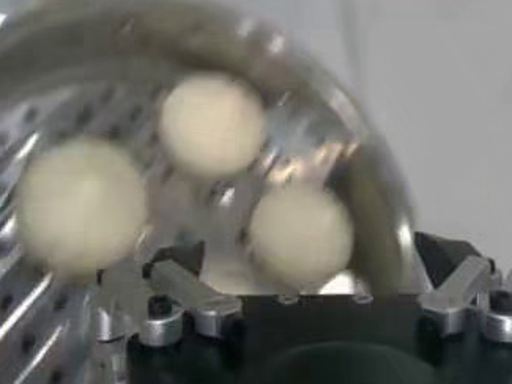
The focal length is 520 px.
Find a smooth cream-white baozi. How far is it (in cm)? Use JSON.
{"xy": [81, 191], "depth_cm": 27.2}
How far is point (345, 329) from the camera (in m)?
0.15
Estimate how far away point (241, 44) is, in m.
0.37
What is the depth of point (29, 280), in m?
0.28
